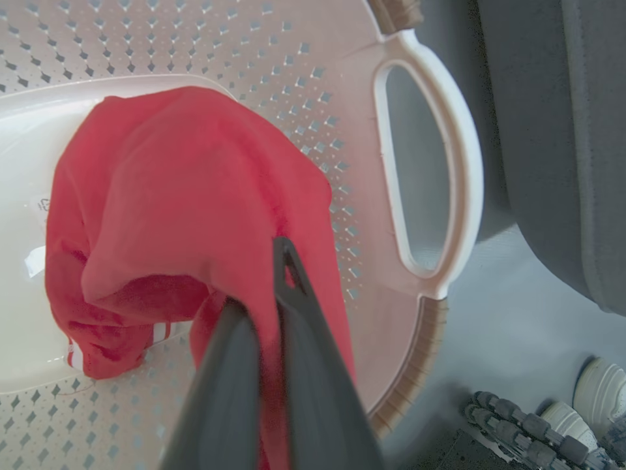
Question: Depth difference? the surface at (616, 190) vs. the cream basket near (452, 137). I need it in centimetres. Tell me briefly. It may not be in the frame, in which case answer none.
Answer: Close to 12.5 centimeters.

